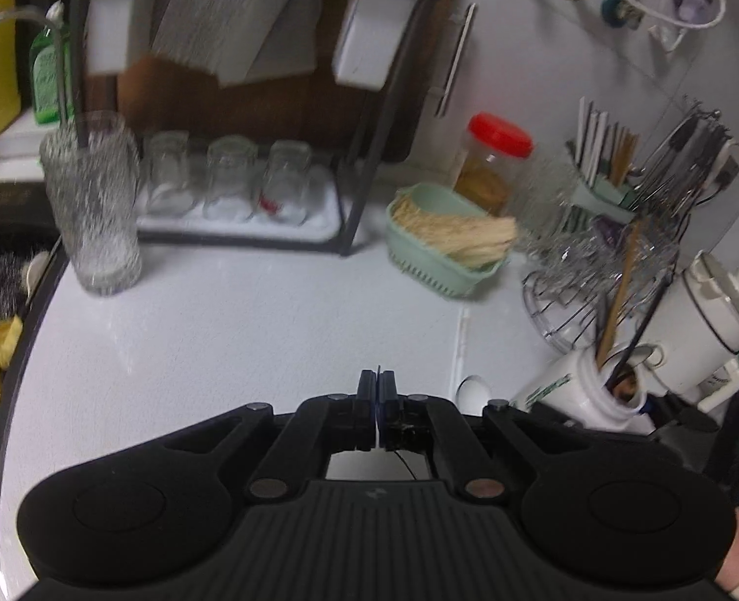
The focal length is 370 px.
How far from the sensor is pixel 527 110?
0.46m

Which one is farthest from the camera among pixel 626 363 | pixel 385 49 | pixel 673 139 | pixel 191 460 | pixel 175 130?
pixel 673 139

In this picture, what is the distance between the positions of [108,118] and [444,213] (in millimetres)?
403

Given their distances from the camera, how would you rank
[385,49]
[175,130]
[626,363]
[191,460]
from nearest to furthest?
[191,460] → [626,363] → [385,49] → [175,130]

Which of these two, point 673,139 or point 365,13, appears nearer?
point 365,13

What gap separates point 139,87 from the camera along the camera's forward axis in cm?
29.5

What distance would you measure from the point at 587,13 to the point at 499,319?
1.506ft

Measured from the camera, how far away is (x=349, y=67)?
0.26m

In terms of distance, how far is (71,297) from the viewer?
0.28m

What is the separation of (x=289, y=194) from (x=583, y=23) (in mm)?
476

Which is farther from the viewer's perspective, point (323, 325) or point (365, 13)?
point (323, 325)

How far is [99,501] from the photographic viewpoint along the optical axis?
4.6 cm

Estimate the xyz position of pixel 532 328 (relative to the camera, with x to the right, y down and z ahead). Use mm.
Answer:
(206, 36, 432)

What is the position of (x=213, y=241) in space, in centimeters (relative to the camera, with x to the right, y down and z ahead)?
(-16.8, -6.3, 36.8)

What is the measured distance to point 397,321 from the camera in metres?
0.38

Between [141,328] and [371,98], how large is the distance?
1.058 ft

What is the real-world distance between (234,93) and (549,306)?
479 millimetres

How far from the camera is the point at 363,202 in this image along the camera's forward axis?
36.2 cm

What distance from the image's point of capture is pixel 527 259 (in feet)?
1.70

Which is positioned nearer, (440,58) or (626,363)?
(626,363)

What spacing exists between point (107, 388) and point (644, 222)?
2.351 ft

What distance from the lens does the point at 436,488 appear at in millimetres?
60

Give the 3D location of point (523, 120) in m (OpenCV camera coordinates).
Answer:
(0.229, -0.269, 0.470)
